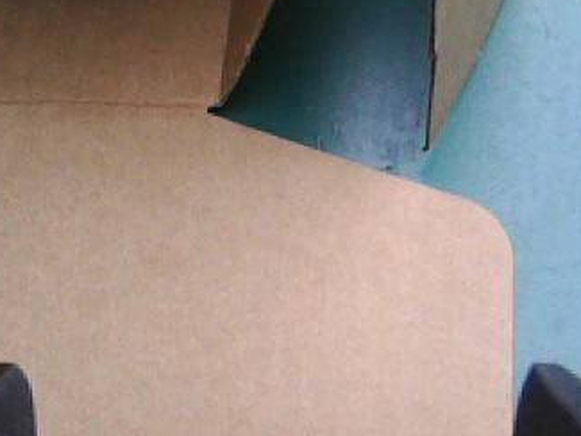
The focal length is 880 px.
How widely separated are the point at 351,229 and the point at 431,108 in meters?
0.045

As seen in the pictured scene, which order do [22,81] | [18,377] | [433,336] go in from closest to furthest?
[18,377] < [433,336] < [22,81]

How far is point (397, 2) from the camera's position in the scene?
11.87 inches

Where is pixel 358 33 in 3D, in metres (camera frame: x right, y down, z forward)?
(0.023, -0.063, 0.299)

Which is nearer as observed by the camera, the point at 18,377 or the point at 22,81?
the point at 18,377

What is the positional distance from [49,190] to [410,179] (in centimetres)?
11.7

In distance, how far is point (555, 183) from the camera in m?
0.276

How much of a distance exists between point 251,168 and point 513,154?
8.3 centimetres

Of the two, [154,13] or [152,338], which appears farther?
[154,13]

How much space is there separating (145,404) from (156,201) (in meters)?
0.064

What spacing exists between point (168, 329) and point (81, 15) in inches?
4.67

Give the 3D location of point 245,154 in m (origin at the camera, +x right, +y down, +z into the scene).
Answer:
(-0.015, -0.021, 0.286)

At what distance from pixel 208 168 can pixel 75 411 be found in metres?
0.085

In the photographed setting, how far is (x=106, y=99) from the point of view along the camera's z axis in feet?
0.972

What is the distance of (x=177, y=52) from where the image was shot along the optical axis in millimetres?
300

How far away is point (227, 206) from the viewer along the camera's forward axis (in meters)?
0.281

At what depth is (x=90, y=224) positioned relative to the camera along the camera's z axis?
282 mm

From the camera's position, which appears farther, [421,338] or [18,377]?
[421,338]

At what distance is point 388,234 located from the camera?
274 mm

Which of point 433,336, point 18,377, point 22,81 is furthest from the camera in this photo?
point 22,81

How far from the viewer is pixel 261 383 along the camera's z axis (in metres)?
0.261

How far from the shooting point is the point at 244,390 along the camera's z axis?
261 mm

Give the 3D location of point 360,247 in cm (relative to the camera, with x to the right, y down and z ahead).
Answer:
(2.1, 0.9, 27.3)
